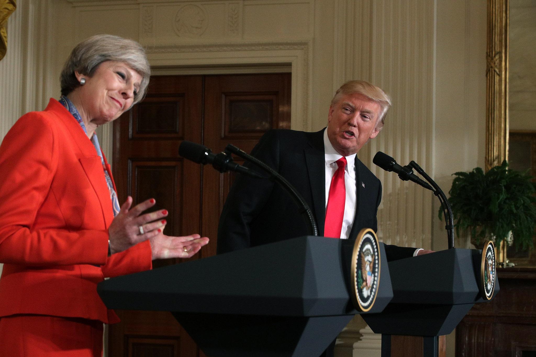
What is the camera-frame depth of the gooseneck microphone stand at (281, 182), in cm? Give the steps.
Edges: (228, 144), (317, 229)
Physical span across the view ≈ 29.1 cm
Apparent span = √((317 − 228)² + (229 − 144)²) = 123 px
Focal length ≈ 1190 px
Depth = focal length × physical span ÷ apparent span = 1190 × 29.1 ÷ 123 = 281.5 cm
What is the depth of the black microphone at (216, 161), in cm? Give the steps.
Edges: (178, 147), (263, 176)
Physical span across the view ≈ 20.7 cm
Apparent span = √((263 − 178)² + (176 − 147)²) = 90 px
Depth = focal length × physical span ÷ apparent span = 1190 × 20.7 ÷ 90 = 273.7 cm
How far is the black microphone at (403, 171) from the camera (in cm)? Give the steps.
Edges: (373, 159), (434, 190)
Physical span across the view ≈ 25.8 cm
Apparent span = √((434 − 373)² + (190 − 159)²) = 68 px
Depth = focal length × physical span ÷ apparent span = 1190 × 25.8 ÷ 68 = 451.5 cm
